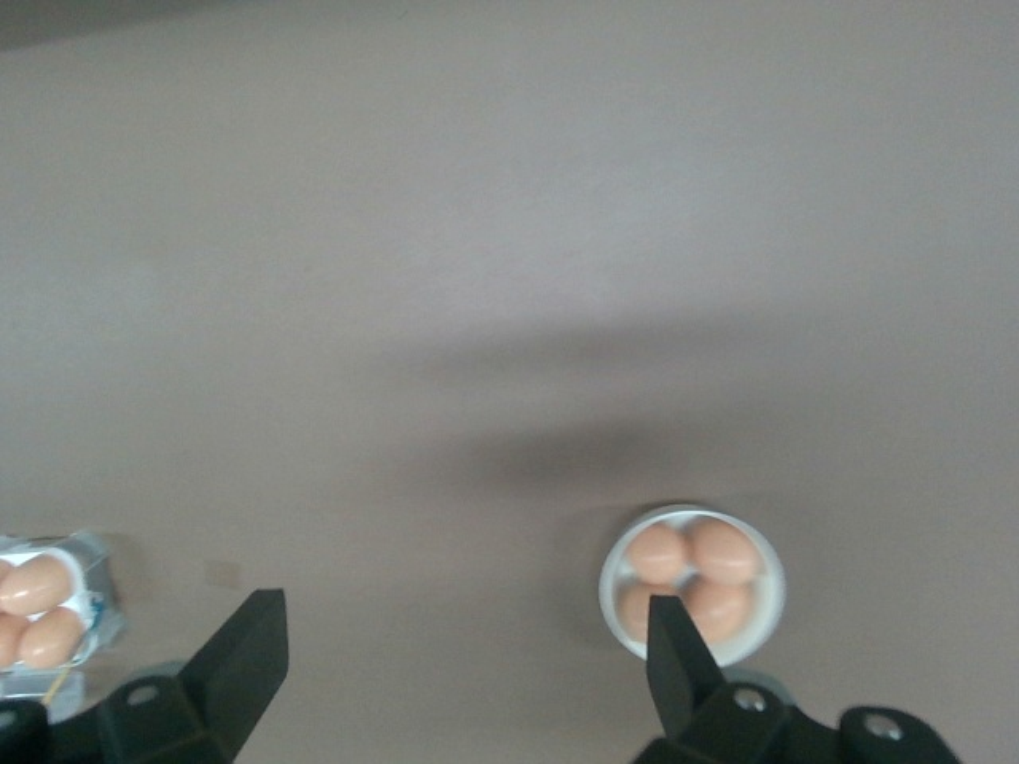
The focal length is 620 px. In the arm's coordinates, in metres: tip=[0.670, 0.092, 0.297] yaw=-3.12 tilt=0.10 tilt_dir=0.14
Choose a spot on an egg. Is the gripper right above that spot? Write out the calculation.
Egg: pixel (726, 557)
Where the gripper would land: (536, 412)
Error right in the image ≈ 0.129 m
Error up in the image ≈ -0.090 m
Image right, in the arm's axes = (cos(yaw), sin(yaw)) = (cos(-3.12), sin(-3.12)) = (-1.000, -0.022)
Image up, in the arm's axes = (-sin(yaw), cos(yaw)) = (0.022, -1.000)
Move = error right × image right + error up × image up = 0.129 × (-1.000, -0.022) + (-0.090) × (0.022, -1.000) = (-0.131, 0.087) m
Goal = tip + move = (0.670, 0.092) + (-0.131, 0.087) = (0.539, 0.179) m
Distance to move = √((-0.131)² + 0.087²) = 0.157 m
Lined up (within 0.02 m)? 0.157 ≥ 0.02, so no
